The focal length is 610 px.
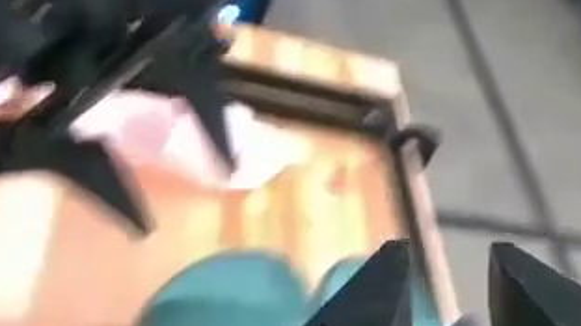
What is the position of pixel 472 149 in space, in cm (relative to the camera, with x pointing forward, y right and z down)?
(234.6, 72.4, -5.3)

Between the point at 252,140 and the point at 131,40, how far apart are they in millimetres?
403

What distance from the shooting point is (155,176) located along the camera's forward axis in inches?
25.80

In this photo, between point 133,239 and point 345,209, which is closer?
point 133,239

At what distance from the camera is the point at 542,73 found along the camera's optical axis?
2.98m

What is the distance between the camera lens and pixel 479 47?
2.97m

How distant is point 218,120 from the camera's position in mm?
345

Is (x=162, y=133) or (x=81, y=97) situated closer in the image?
(x=81, y=97)

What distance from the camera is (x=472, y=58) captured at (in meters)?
2.87

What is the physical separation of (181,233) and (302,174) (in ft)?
0.55

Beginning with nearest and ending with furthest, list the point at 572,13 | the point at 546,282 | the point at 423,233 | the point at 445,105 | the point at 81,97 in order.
the point at 546,282, the point at 81,97, the point at 423,233, the point at 445,105, the point at 572,13

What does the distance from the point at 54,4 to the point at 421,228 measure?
49.3cm

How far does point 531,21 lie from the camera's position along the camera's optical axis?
11.130 feet

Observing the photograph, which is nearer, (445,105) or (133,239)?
(133,239)

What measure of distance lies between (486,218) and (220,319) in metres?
1.90

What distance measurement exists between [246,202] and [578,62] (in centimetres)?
310.3

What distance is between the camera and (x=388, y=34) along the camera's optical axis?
2785mm

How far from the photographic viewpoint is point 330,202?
0.70m

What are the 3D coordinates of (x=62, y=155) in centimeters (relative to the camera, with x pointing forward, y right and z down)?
(35.1, -11.8, -0.4)

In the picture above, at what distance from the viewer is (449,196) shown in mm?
2102

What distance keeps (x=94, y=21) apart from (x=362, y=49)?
238.6 centimetres

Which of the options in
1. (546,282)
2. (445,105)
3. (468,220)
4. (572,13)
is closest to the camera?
(546,282)

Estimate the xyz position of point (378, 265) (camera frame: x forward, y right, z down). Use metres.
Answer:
(0.092, 0.014, 0.016)
